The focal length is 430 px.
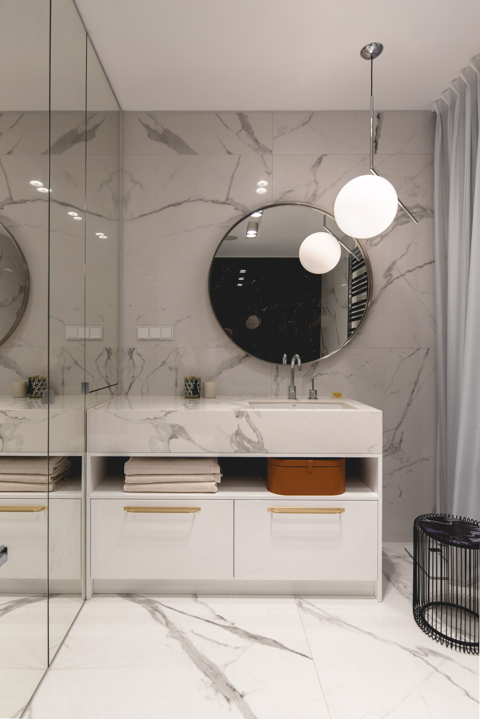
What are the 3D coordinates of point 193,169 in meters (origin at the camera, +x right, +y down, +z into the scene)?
(-0.26, -1.05, 2.35)

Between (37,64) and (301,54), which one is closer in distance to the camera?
(37,64)

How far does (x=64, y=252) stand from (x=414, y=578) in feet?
6.12

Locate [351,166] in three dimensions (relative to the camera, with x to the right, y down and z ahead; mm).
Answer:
(614, -1060, 2348)

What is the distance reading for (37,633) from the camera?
1.29 meters

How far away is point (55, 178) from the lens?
142cm

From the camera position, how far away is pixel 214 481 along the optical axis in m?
1.85

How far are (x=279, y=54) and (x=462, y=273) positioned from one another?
1.33 metres

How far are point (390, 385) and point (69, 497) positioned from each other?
1707mm

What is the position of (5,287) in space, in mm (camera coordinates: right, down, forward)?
(-580, -177, 1053)

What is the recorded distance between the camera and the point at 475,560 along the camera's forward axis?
174 cm

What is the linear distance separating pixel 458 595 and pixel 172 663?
125 cm

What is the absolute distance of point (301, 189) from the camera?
7.71 ft

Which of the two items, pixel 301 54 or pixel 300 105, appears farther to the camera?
pixel 300 105

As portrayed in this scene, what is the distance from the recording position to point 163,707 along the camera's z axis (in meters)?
1.27

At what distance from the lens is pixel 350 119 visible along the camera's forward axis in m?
2.35

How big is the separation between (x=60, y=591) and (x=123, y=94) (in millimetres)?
2311

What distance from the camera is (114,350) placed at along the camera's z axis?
2262mm

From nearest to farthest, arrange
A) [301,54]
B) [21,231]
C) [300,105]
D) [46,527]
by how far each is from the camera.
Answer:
[21,231] → [46,527] → [301,54] → [300,105]

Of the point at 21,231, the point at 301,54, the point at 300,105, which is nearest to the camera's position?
the point at 21,231

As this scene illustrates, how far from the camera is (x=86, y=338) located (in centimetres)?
180

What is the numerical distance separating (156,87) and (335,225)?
1.15 metres

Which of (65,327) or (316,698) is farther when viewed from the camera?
(65,327)
